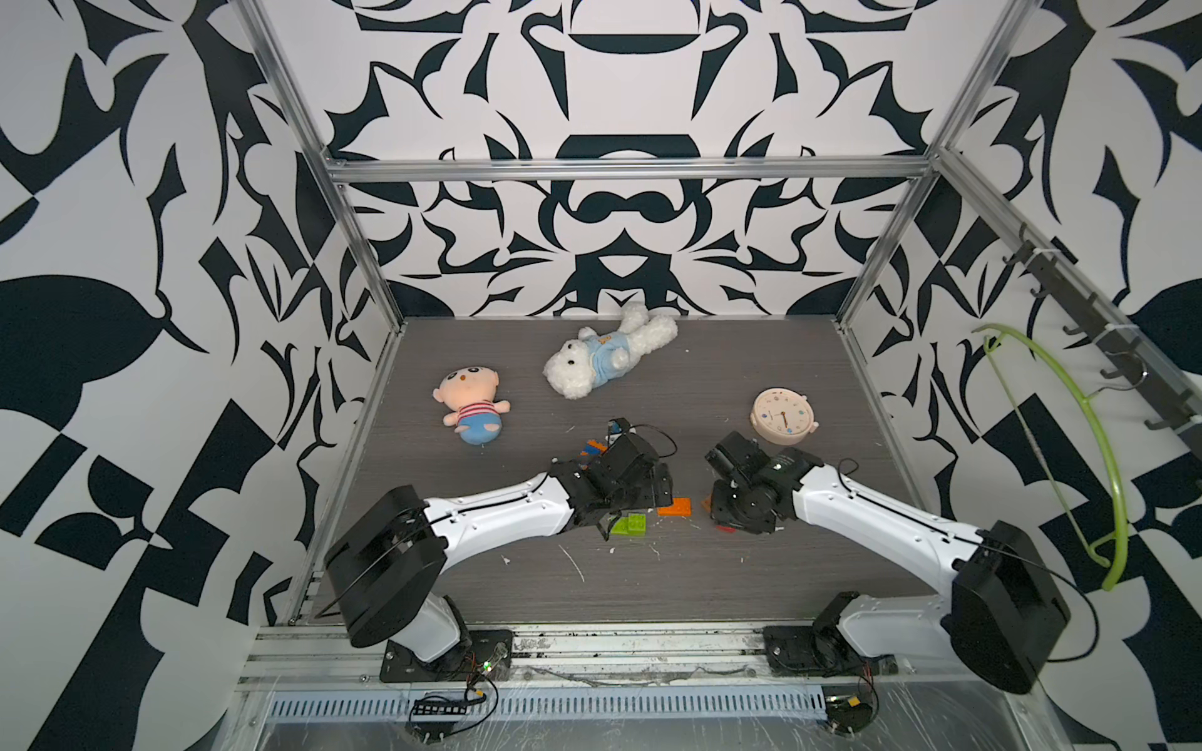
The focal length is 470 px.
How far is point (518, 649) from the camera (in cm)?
76.1
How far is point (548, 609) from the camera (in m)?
0.800
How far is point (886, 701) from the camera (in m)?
0.718
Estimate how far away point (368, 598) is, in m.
0.432
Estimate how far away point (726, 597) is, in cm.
81.5
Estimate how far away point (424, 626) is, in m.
0.549
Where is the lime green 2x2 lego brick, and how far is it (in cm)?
(635, 521), 86.8 cm
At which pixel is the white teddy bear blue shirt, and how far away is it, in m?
(581, 363), 1.024 m
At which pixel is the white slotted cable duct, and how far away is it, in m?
(382, 705), 0.712 m
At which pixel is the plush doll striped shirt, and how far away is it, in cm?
(472, 390), 99.0 cm
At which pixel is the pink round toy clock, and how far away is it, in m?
(778, 413), 1.024 m
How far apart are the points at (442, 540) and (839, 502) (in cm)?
43.2
